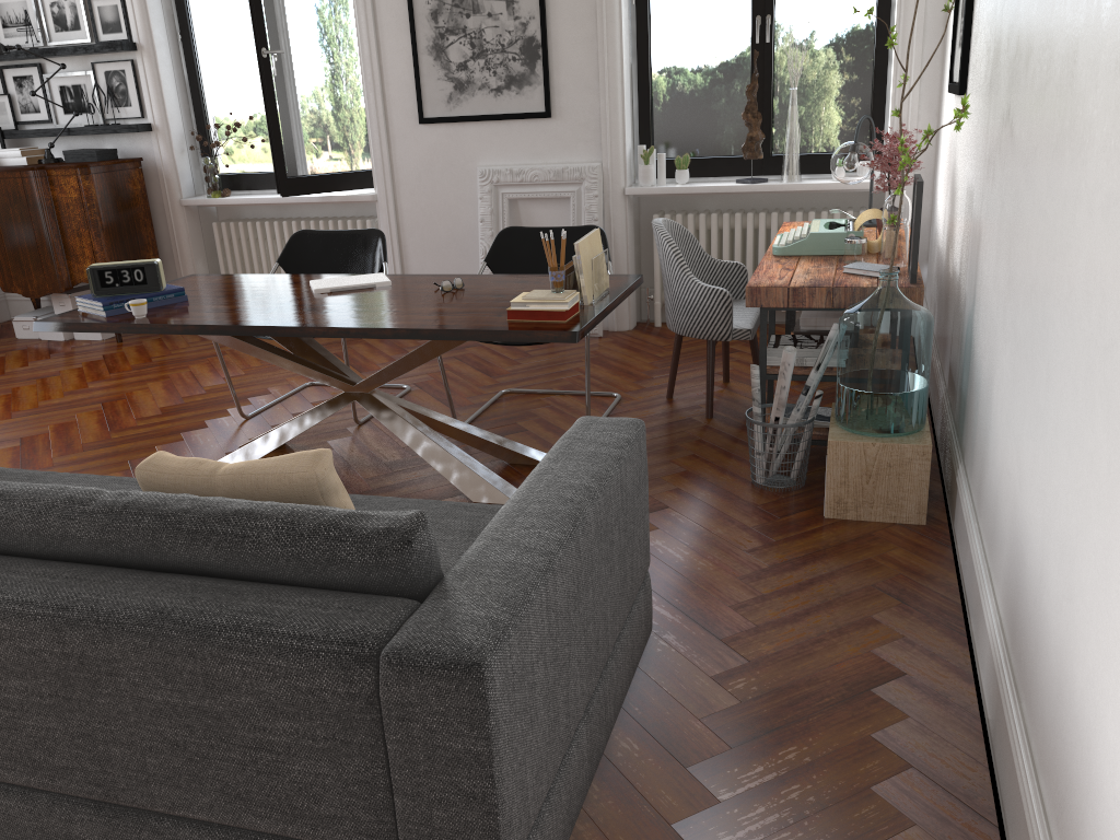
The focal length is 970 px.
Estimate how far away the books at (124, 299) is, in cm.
398.0
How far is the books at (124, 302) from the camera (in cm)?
398.5
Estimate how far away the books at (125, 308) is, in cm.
400.7
